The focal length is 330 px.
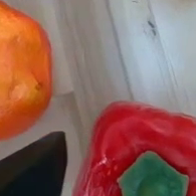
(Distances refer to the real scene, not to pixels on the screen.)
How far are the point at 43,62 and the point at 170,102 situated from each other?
0.086 m

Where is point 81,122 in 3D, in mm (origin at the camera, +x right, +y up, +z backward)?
(-9, -15, -204)

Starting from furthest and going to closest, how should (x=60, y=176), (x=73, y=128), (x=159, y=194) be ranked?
1. (x=73, y=128)
2. (x=159, y=194)
3. (x=60, y=176)

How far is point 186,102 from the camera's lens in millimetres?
205

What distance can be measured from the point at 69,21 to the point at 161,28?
5.8 cm

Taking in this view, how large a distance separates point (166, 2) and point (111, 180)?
12.7cm

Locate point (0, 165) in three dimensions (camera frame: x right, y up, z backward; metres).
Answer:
(-0.023, -0.016, -0.083)

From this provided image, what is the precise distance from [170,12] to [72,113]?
0.295ft

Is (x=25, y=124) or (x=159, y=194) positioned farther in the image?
(x=25, y=124)

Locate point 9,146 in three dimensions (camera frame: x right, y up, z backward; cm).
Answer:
(-5.2, -2.9, -20.4)

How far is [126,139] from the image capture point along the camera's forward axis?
134mm

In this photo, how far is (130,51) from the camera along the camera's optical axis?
206 millimetres

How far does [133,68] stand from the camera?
0.205 meters

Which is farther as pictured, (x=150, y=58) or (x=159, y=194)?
(x=150, y=58)

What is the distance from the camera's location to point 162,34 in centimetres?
20.6

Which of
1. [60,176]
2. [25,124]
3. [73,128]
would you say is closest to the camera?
[60,176]

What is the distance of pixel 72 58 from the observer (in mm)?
206

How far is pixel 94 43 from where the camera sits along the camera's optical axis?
0.675ft

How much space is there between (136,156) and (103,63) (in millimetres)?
87

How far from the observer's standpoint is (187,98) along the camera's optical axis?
0.205m

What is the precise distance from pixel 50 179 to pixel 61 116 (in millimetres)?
112

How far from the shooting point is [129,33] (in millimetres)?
206

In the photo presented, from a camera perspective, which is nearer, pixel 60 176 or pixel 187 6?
pixel 60 176
